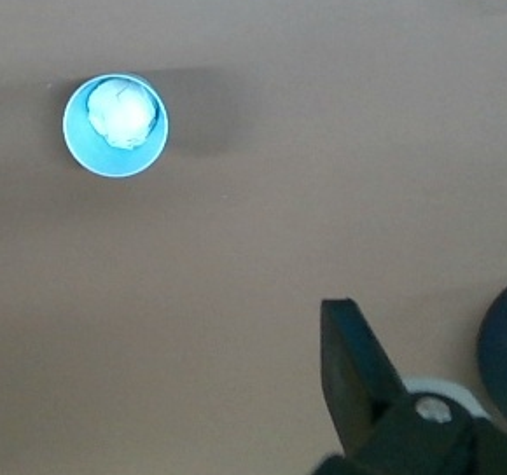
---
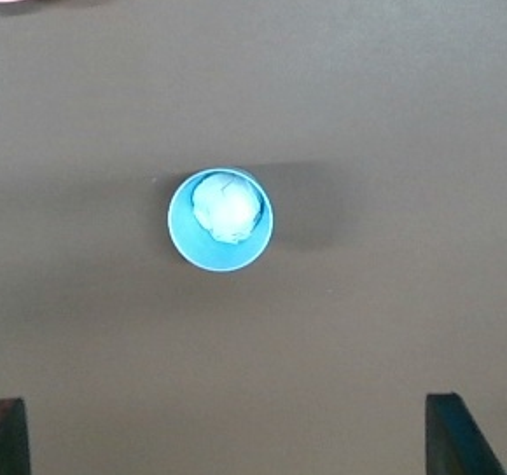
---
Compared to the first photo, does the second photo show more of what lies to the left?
yes
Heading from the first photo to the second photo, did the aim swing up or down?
up
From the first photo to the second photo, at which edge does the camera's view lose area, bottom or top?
bottom
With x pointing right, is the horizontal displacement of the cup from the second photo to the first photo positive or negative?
negative
